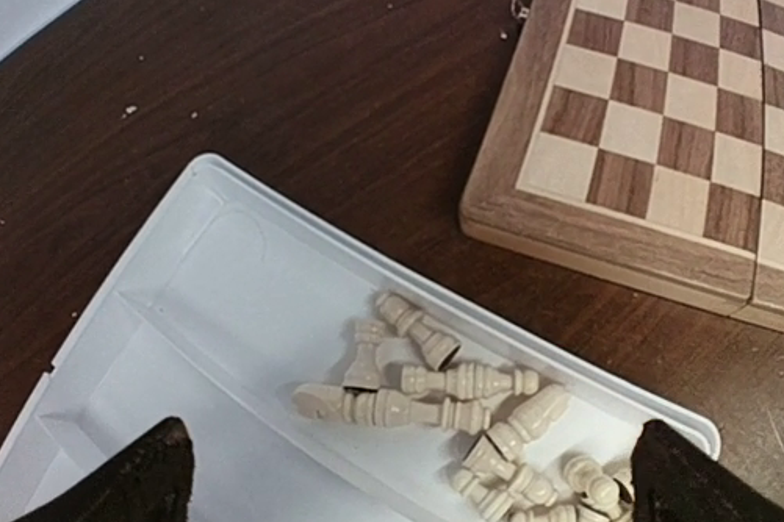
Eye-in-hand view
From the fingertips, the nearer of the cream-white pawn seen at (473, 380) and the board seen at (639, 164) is the cream-white pawn.
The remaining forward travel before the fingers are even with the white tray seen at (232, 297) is 14.2 cm.
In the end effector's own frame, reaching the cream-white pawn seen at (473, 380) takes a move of 2.5 cm right, 7.4 cm down and 9.4 cm forward.
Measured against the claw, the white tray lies left.
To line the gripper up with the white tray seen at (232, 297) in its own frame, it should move 9.1 cm left and 7.0 cm down.
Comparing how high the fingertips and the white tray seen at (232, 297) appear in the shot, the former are lower.
